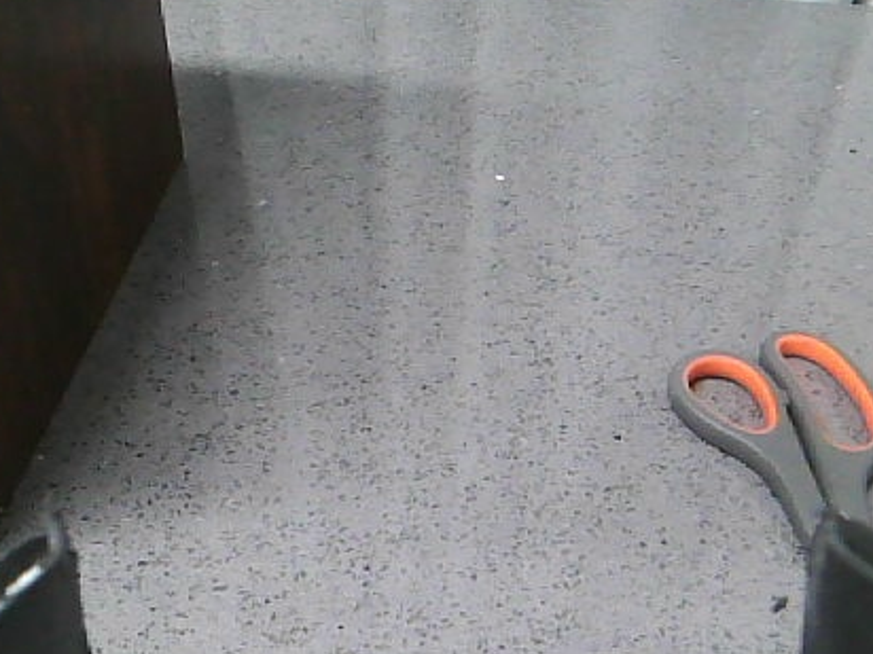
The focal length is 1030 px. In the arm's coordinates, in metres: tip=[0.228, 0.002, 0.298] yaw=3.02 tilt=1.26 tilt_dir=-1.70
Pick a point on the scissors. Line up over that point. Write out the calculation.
Scissors: pixel (793, 409)
Where the gripper would land: below the picture
Gap right in the picture ≈ 0.132 m
Gap up in the picture ≈ 0.211 m
Picture right, in the arm's axes = (cos(yaw), sin(yaw)) = (cos(3.02), sin(3.02)) = (-0.993, 0.121)
Picture up, in the arm's axes = (-sin(yaw), cos(yaw)) = (-0.121, -0.993)
Move = gap right * picture right + gap up * picture up = 0.132 * (-0.993, 0.121) + 0.211 * (-0.121, -0.993) = (-0.157, -0.194) m
Target = tip + move = (0.228, 0.002) + (-0.157, -0.194) = (0.071, -0.192) m
Distance to move = sqrt((-0.157)^2 + (-0.194)^2) = 0.250 m
Already lined up (within 0.02 m)? 0.250 >= 0.02, so no
